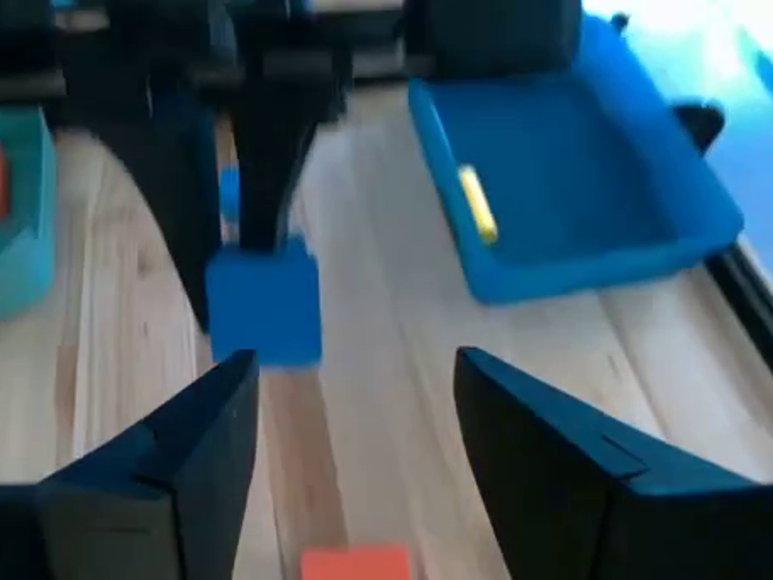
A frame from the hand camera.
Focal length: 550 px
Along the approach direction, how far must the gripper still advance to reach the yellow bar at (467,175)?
0.360 m
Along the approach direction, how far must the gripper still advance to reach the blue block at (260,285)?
0.043 m
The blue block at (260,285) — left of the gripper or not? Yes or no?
yes
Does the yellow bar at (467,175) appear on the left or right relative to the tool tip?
right
